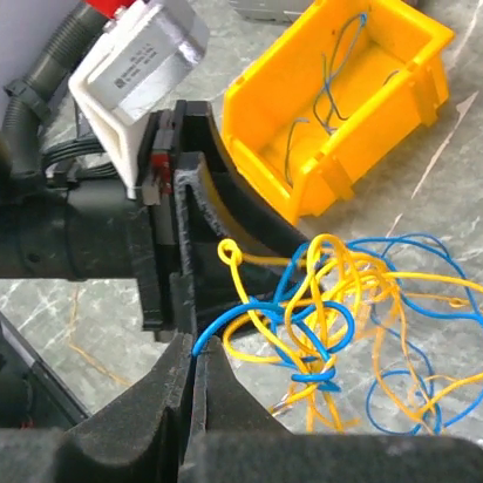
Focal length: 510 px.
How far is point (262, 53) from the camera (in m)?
0.537
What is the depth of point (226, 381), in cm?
10.2
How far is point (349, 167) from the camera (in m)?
0.413
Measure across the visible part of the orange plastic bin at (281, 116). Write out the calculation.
True span ≈ 13.0 cm
Edge pixels: (281, 37), (390, 148)
Span in the image = √((390 − 281)² + (148 − 37)²) = 156 px
